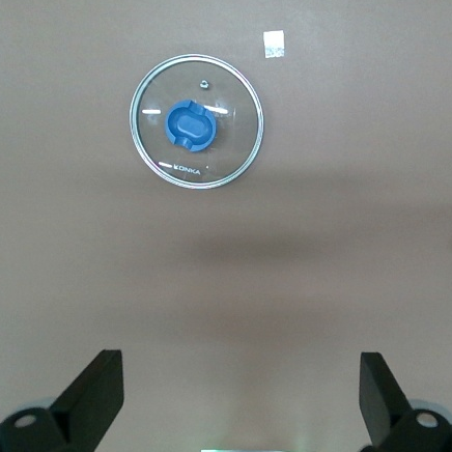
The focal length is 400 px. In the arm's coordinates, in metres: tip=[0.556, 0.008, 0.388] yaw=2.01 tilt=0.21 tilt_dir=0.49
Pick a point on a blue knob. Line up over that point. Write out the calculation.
Blue knob: at (190, 124)
Spot straight below the gripper: (257, 167)
Error right in the picture ≈ -0.078 m
Error up in the picture ≈ 0.062 m
Picture right, in the arm's axes = (cos(yaw), sin(yaw)) = (cos(2.01), sin(2.01)) = (-0.425, 0.905)
Picture up, in the arm's axes = (-sin(yaw), cos(yaw)) = (-0.905, -0.425)
Move = error right * picture right + error up * picture up = -0.078 * (-0.425, 0.905) + 0.062 * (-0.905, -0.425) = (-0.023, -0.097) m
Goal = tip + move = (0.556, 0.008) + (-0.023, -0.097) = (0.533, -0.089) m
Distance to move = sqrt((-0.023)^2 + (-0.097)^2) = 0.100 m
Lined up already (within 0.02 m)? 0.100 >= 0.02, so no
